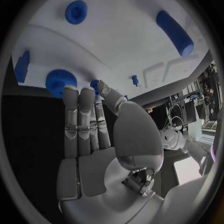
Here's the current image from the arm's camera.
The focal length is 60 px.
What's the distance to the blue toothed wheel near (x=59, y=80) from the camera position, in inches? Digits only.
2.9
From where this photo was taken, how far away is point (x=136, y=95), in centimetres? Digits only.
28.3
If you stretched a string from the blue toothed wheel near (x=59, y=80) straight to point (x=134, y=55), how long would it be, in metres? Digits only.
0.119
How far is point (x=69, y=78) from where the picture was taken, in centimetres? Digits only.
8.2
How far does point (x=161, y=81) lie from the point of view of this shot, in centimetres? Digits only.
16.7
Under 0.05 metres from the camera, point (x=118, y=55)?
no
